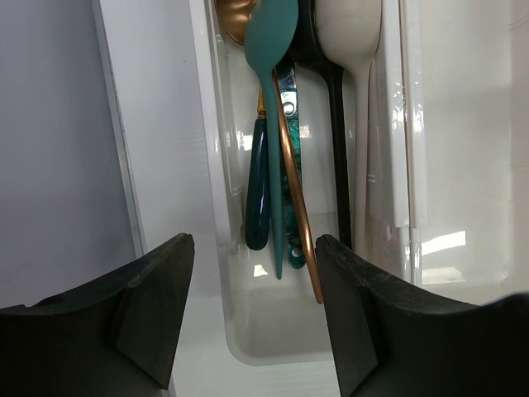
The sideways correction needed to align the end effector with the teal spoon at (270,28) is 0.008 m to the right.
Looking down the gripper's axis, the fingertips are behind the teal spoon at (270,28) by 0.093 m.
